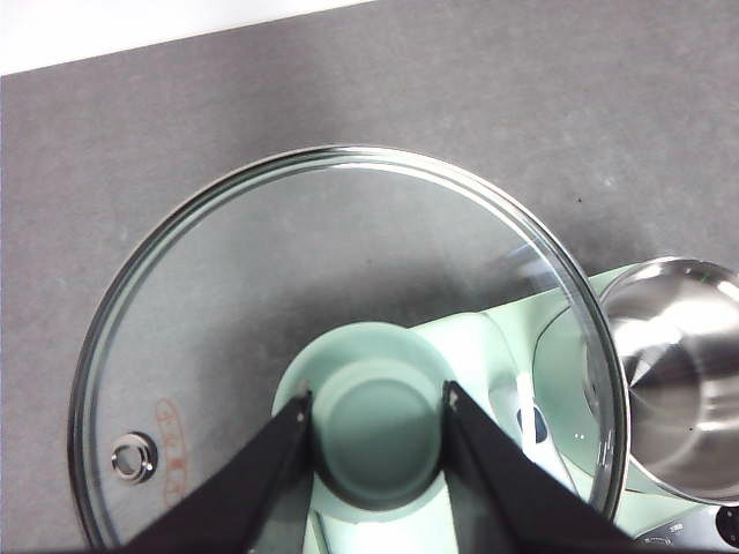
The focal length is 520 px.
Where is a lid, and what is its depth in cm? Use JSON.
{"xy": [308, 242], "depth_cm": 45.9}
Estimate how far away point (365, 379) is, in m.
0.11
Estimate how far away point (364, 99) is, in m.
0.55
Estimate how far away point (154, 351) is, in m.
0.42
